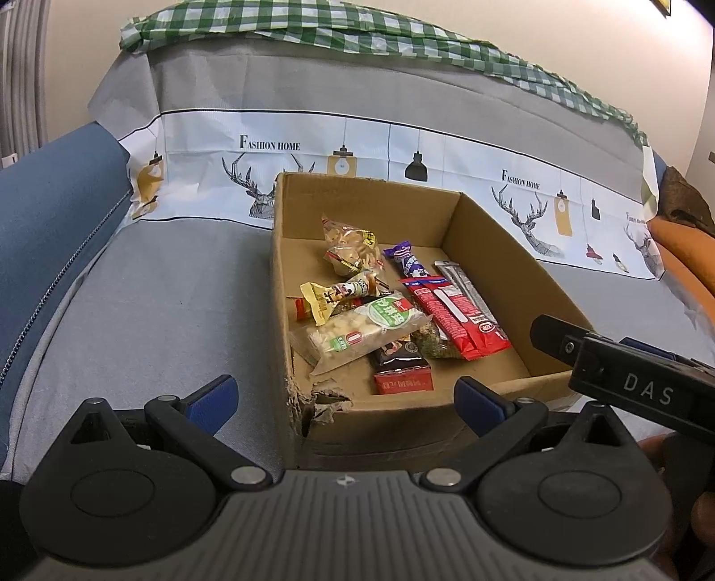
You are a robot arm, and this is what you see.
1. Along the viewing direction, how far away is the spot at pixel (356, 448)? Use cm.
I'd estimate 18 cm.
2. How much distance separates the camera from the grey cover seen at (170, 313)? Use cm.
About 35 cm from the camera.
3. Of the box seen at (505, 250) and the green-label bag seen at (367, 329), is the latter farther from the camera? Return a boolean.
False
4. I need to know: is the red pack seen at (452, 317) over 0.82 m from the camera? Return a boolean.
False
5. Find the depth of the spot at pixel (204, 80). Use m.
About 0.51 m.
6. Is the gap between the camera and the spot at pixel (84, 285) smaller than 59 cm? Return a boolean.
True
